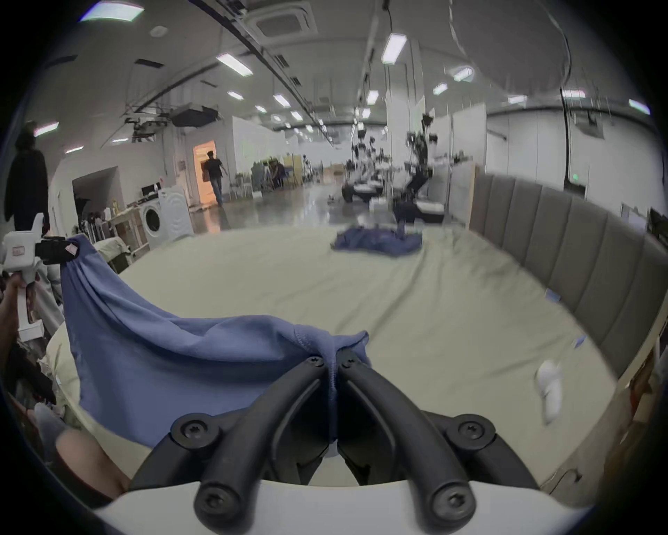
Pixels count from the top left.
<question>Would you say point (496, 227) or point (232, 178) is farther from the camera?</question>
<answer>point (232, 178)</answer>
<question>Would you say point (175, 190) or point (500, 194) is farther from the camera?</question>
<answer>point (175, 190)</answer>
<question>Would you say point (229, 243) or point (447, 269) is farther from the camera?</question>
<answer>point (229, 243)</answer>
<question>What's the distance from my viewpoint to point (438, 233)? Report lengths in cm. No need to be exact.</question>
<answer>91</answer>
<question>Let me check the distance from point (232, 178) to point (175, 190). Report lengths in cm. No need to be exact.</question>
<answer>466</answer>
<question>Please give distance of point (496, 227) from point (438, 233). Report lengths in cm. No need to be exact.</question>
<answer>31</answer>
